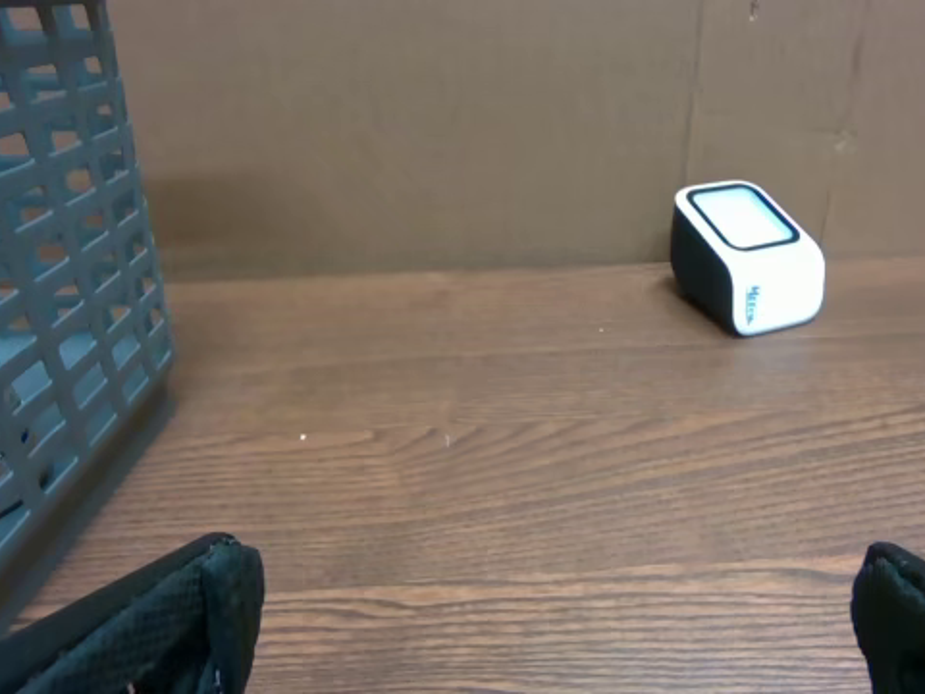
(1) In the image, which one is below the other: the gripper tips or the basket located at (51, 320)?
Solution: the gripper tips
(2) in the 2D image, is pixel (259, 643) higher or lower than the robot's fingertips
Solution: lower
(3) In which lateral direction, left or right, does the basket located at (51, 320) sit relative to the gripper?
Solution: left
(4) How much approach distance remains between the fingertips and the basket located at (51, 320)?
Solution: approximately 18.8 centimetres
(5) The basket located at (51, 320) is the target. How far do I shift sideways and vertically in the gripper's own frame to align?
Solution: 22.8 centimetres to the left, then 4.1 centimetres down
